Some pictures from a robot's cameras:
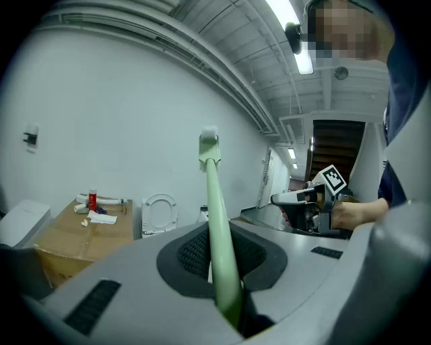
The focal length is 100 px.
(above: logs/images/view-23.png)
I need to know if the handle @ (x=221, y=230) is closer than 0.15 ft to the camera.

No

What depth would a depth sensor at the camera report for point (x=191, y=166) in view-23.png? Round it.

4 ft

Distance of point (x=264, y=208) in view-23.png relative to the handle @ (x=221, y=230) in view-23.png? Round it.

12 ft

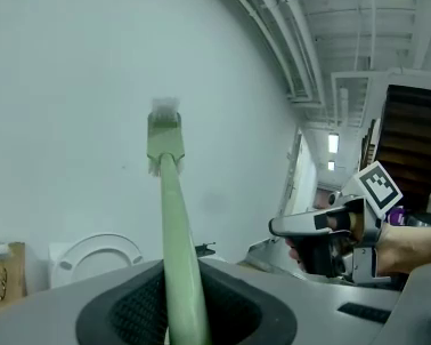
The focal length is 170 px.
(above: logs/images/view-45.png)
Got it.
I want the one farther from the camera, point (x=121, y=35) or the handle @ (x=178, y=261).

Point (x=121, y=35)

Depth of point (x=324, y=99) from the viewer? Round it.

7 ft

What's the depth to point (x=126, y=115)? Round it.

2 ft

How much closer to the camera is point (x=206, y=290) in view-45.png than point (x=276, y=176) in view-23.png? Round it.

12 ft

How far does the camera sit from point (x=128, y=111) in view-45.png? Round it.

2 ft

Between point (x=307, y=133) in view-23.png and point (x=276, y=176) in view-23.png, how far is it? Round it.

7 ft

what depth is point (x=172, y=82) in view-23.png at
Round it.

3 ft

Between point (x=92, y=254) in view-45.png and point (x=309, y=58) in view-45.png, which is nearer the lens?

Point (x=92, y=254) in view-45.png

